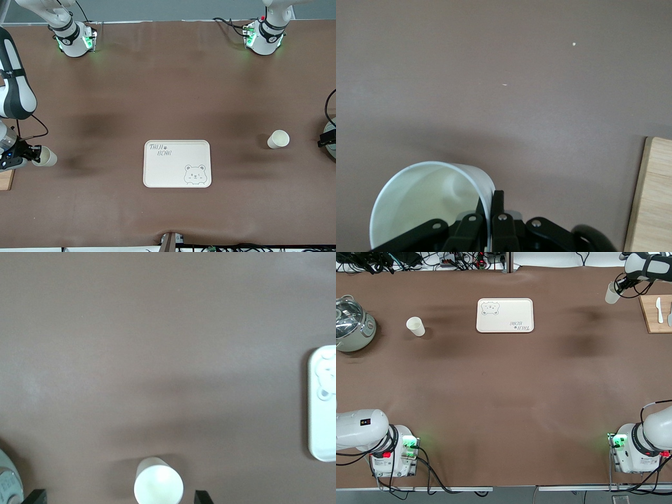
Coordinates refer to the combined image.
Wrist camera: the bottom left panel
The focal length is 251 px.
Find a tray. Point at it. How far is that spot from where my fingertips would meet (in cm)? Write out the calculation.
Where the fingertips would meet: pixel (120, 503), depth: about 16.4 cm
Tray: pixel (324, 407), depth: about 48.2 cm
Ahead = object depth - fingertip depth = 48.2 - 16.4 = 31.8 cm
Right of the fingertips: about 37.7 cm
Down from the fingertips: about -6.7 cm
Straight-line distance = sqrt(ahead^2 + right^2 + down^2) = sqrt(31.8^2 + 37.7^2 + (-6.7)^2) = 49.8 cm
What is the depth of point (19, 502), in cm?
39.0
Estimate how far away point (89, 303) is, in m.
0.433
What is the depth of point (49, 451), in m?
0.453
